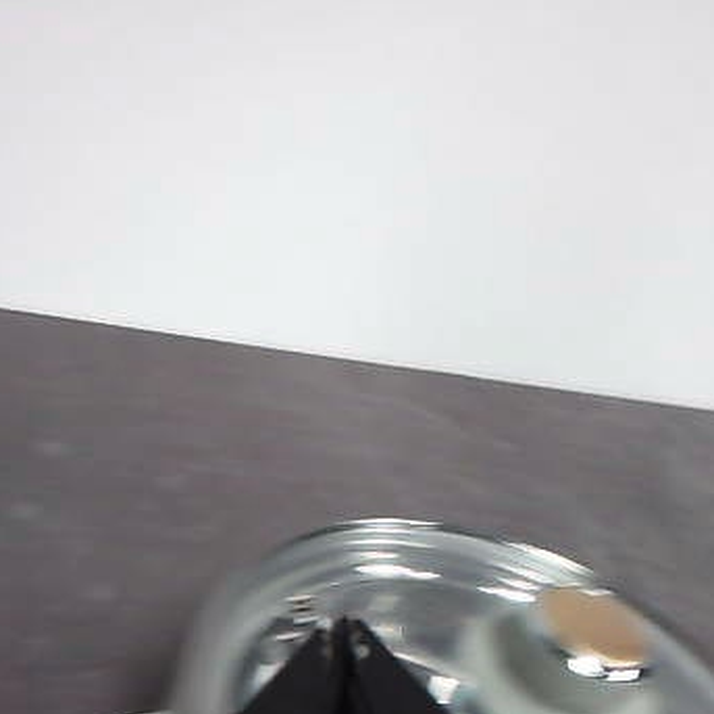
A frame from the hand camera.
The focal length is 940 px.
> From the fingertips, how would one move along the gripper's axes to arrive at the lid at pixel (494,669)?
4.9 centimeters to the right; 9.9 centimeters down; 14.9 centimeters forward.
